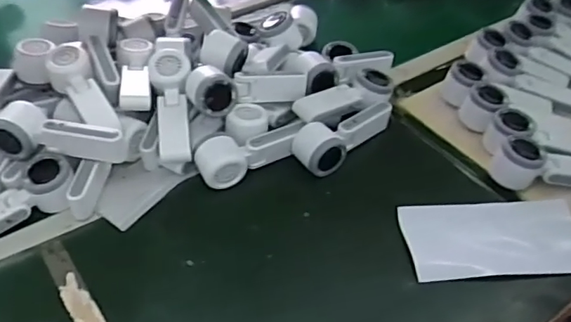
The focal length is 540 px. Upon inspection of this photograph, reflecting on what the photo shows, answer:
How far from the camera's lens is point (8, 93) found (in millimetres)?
760

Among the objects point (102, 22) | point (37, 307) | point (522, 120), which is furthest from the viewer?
point (102, 22)

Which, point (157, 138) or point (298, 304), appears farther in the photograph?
point (157, 138)

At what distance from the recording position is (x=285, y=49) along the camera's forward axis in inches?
32.70

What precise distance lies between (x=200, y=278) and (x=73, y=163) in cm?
22.0

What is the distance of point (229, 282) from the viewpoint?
1.981 feet

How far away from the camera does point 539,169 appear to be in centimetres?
70.5

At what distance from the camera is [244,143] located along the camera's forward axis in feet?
2.323

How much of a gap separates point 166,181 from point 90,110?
0.135 meters

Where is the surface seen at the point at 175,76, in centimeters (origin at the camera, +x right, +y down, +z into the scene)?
(-14.9, -11.4, 73.0)

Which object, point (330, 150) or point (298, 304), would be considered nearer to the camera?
point (298, 304)

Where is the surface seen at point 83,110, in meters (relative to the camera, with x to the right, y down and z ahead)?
(-0.265, -0.067, 0.703)

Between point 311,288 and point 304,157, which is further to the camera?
point 304,157

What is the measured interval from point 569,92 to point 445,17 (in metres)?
0.432

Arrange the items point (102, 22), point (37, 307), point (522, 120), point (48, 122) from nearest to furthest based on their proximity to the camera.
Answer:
point (37, 307) < point (48, 122) < point (522, 120) < point (102, 22)

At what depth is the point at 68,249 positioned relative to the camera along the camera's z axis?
0.619m

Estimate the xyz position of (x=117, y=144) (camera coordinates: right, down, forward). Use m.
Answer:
(-0.213, -0.021, 0.682)

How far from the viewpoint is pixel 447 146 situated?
779 mm

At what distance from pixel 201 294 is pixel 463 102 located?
0.478 metres

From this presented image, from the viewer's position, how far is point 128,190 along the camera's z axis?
69.1 cm

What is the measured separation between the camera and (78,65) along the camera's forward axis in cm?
73.6

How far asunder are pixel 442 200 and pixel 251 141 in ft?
0.933

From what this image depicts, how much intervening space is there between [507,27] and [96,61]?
2.120ft
